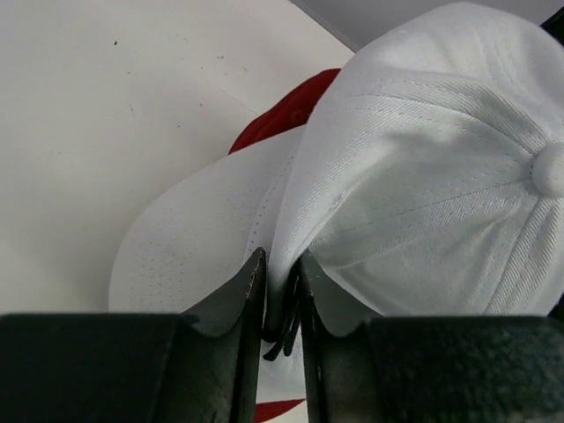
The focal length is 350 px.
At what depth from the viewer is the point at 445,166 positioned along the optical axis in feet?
0.50

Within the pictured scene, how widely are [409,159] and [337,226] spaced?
44 mm

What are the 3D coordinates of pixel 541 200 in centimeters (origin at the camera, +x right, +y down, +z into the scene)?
(10.9, -0.6, 14.5)

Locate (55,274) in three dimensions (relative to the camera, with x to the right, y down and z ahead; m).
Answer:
(-0.216, 0.057, 0.321)

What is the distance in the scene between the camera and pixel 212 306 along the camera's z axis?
8.6 centimetres

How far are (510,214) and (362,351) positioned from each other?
0.14 m

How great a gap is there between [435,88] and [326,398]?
125 mm

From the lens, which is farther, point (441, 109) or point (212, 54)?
point (212, 54)

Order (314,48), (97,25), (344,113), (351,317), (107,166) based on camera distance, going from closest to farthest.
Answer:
(351,317)
(344,113)
(107,166)
(97,25)
(314,48)

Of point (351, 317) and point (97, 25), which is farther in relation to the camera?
point (97, 25)

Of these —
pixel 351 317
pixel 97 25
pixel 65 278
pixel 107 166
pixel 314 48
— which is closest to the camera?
pixel 351 317

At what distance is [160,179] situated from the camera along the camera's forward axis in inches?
15.03

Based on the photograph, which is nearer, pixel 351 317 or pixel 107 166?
pixel 351 317

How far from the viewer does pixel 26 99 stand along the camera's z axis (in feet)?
1.20

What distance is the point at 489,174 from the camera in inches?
5.92

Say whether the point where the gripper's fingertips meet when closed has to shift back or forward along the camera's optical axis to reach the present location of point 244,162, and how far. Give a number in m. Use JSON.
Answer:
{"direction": "forward", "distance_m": 0.055}

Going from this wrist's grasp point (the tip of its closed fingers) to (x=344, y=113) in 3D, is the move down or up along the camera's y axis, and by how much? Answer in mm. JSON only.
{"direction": "up", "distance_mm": 59}

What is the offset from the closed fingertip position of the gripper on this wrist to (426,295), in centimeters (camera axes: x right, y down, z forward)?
(6.7, 2.0, 0.9)

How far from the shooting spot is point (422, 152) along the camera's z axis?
0.15m

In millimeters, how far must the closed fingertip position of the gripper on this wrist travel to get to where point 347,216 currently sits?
36

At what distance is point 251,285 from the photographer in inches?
4.05

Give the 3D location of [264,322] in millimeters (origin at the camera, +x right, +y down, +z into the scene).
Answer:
(-8, 41, 132)

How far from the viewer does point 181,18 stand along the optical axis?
1.509 feet

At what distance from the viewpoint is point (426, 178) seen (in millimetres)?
155

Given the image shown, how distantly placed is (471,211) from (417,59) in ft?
0.23

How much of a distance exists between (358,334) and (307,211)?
0.09 m

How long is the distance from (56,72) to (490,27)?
42.5 cm
